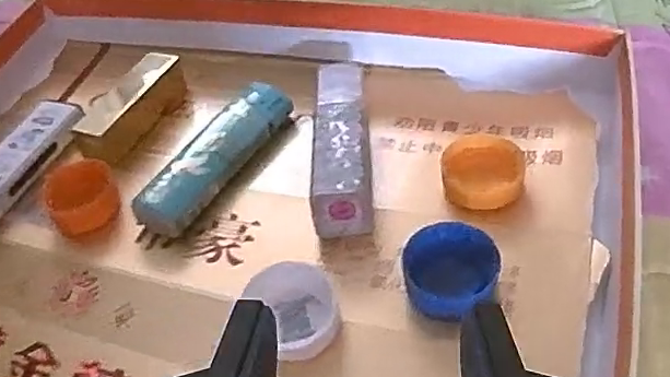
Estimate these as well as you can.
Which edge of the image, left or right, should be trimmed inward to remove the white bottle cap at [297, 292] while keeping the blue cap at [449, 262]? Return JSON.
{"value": "left"}
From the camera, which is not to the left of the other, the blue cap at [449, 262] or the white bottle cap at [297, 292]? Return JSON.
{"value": "the blue cap"}
